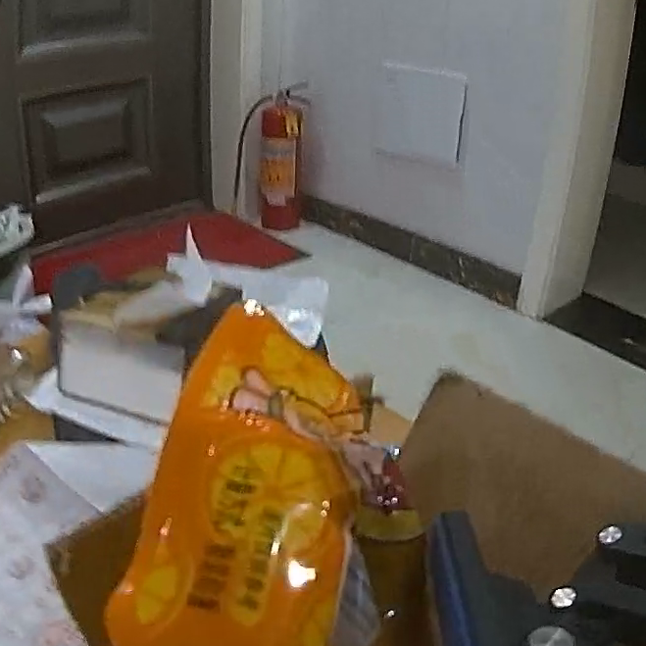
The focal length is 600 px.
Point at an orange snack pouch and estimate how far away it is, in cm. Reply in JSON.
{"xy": [224, 599], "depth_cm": 8.1}
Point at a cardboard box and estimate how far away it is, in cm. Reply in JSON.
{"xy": [535, 492], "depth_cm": 22.4}
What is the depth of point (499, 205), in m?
1.602
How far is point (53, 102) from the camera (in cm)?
160.9
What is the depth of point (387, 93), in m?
1.681
